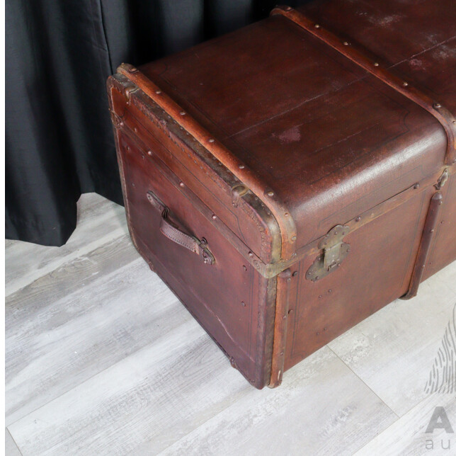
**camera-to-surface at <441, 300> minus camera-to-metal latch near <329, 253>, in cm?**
36 centimeters

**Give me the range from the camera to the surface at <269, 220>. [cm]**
156 centimeters

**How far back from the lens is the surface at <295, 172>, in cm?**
161 centimeters

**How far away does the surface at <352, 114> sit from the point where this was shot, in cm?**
170 centimeters

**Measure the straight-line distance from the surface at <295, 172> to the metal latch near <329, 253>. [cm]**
16 centimeters

